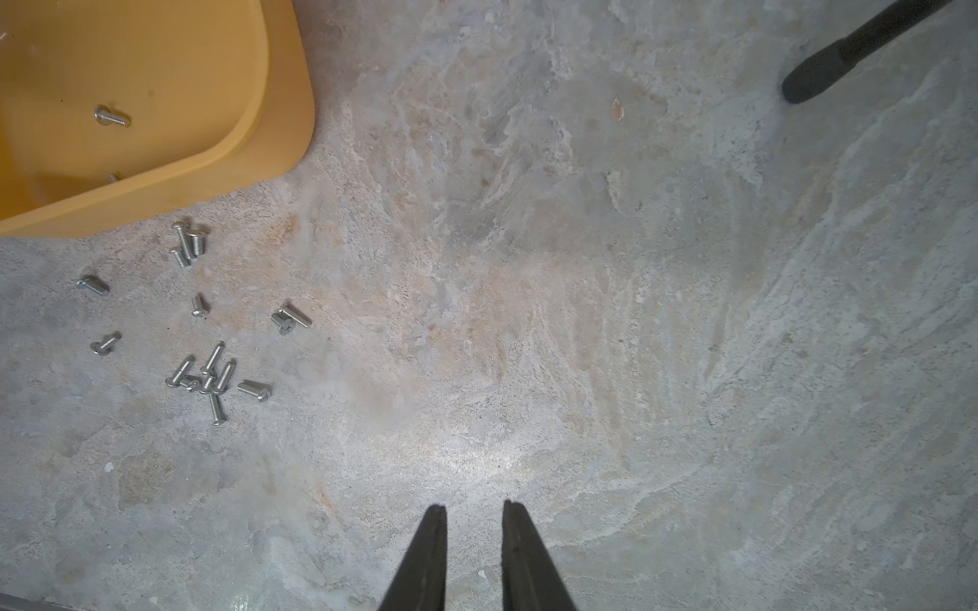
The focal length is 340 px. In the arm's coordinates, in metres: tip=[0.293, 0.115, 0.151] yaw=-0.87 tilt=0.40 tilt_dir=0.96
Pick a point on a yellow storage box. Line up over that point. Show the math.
Yellow storage box: at (238, 174)
Going straight down, the gripper lands at: (498, 387)
Error right in the picture ≈ -0.147 m
Error up in the picture ≈ 0.121 m
Picture right, in the arm's axes = (cos(yaw), sin(yaw)) = (cos(-0.87), sin(-0.87)) = (0.645, -0.764)
Picture up, in the arm's axes = (-sin(yaw), cos(yaw)) = (0.764, 0.645)
Move = error right × picture right + error up × picture up = -0.147 × (0.645, -0.764) + 0.121 × (0.764, 0.645) = (-0.002, 0.190) m
New position = tip + move = (0.293, 0.115) + (-0.002, 0.190) = (0.291, 0.305) m
Distance to move = √((-0.002)² + 0.190²) = 0.190 m
Lined up to begin with (within 0.02 m)? 0.190 ≥ 0.02, so no
